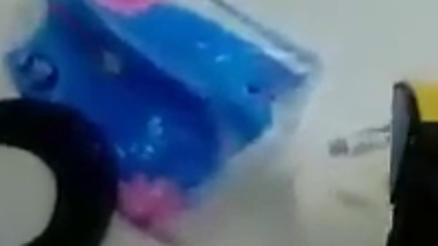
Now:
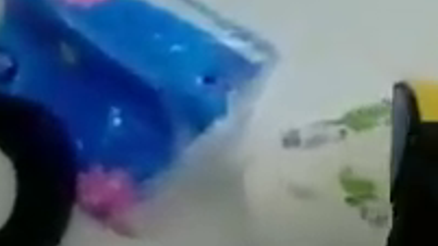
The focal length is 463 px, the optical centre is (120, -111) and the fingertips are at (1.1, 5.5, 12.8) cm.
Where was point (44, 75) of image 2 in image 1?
[86, 82]
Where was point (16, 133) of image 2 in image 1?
[52, 140]
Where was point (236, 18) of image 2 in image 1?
[279, 29]
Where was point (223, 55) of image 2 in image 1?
[267, 65]
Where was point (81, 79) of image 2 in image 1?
[124, 86]
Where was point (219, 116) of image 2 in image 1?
[265, 126]
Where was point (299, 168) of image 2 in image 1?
[347, 175]
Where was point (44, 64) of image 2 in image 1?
[85, 71]
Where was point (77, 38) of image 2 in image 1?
[122, 46]
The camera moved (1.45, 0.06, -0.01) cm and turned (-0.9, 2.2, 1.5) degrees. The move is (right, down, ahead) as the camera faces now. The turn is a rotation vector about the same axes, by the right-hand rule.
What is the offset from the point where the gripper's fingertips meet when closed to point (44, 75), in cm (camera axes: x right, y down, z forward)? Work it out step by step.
In image 1: (86, 82)
Lens distortion: too large to triangulate
Estimated depth ≈ 20.9 cm
Right of the camera ≈ -3.7 cm
Down from the camera ≈ 9.0 cm
From the fingertips = (right, down, depth) - fingertips = (-3.7, 9.0, 20.9) - (1.1, 5.5, 12.8) = (-4.8, 3.5, 8.1) cm
Between the fingers? no
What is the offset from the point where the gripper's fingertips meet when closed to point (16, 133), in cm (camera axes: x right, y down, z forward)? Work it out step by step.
In image 1: (52, 140)
Lens distortion: too large to triangulate
Estimated depth ≈ 18.9 cm
Right of the camera ≈ -4.8 cm
Down from the camera ≈ 11.3 cm
From the fingertips = (right, down, depth) - fingertips = (-4.8, 11.3, 18.9) - (1.1, 5.5, 12.8) = (-5.9, 5.8, 6.1) cm
Between the fingers? no
